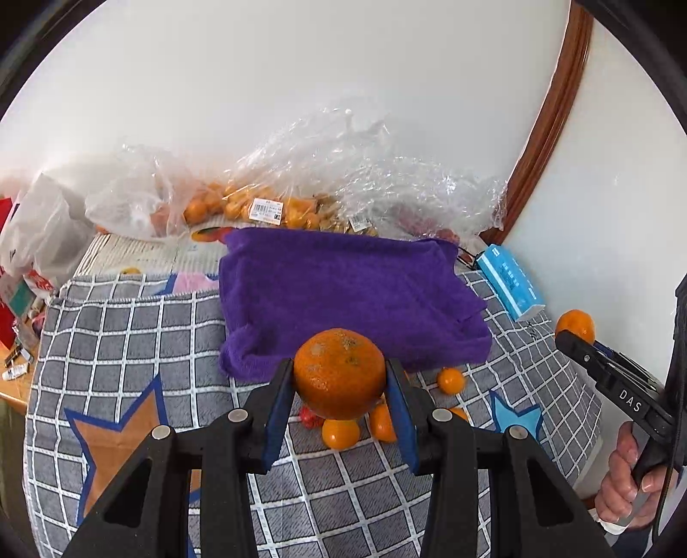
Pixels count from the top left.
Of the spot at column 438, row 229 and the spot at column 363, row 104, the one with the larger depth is the spot at column 438, row 229.
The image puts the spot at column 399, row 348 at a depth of 0.273 meters.
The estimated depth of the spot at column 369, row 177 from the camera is 0.413 meters.
